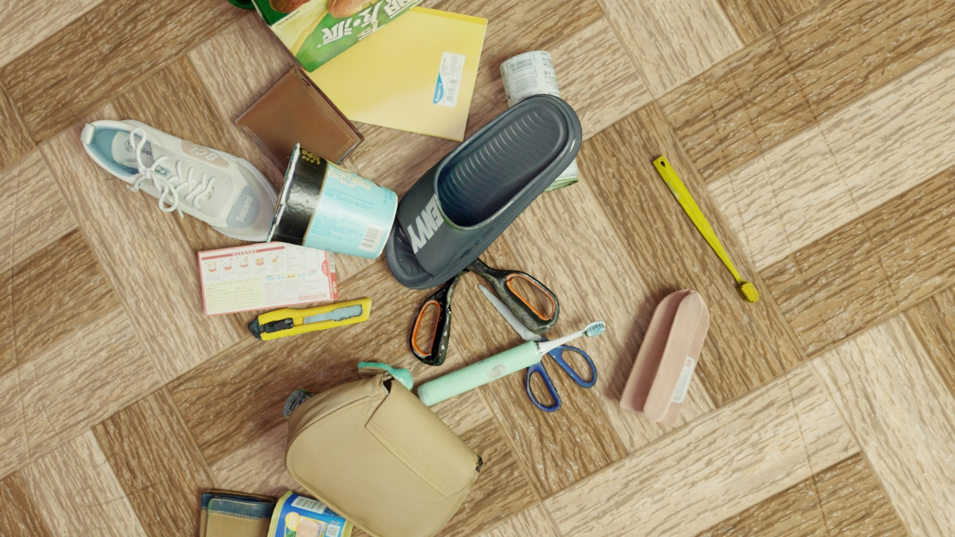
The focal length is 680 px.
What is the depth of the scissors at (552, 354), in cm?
77.4
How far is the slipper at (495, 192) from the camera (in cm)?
71.5
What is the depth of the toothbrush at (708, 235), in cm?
75.0
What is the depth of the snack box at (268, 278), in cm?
79.9
